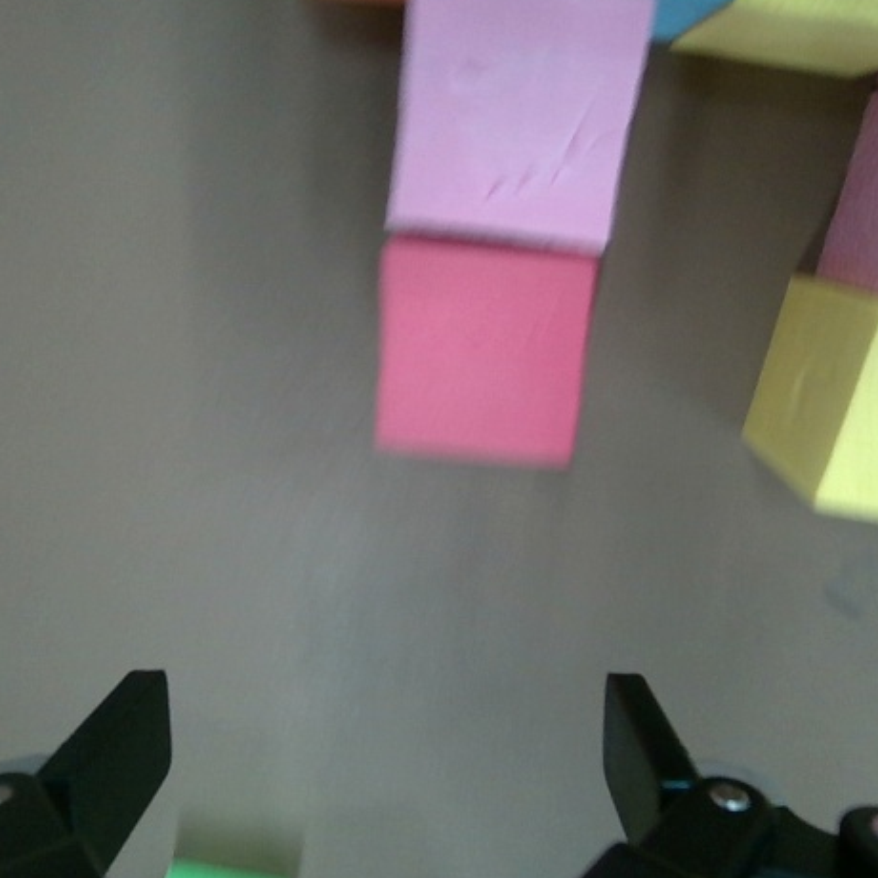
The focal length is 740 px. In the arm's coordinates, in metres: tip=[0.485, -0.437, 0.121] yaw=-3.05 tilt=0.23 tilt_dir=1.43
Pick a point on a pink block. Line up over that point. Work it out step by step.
Pink block: at (523, 67)
Where the gripper would land: (423, 495)
Error right in the image ≈ 0.033 m
Error up in the image ≈ 0.141 m
Image right, in the arm's axes = (cos(yaw), sin(yaw)) = (cos(-3.05), sin(-3.05)) = (-0.996, -0.091)
Image up, in the arm's axes = (-sin(yaw), cos(yaw)) = (0.091, -0.996)
Move = error right × image right + error up × image up = 0.033 × (-0.996, -0.091) + 0.141 × (0.091, -0.996) = (-0.020, -0.143) m
Target = tip + move = (0.485, -0.437) + (-0.020, -0.143) = (0.465, -0.580) m
Length of the move = √((-0.020)² + (-0.143)²) = 0.144 m
Lined up before moving (within 0.02 m)? 0.144 ≥ 0.02, so no
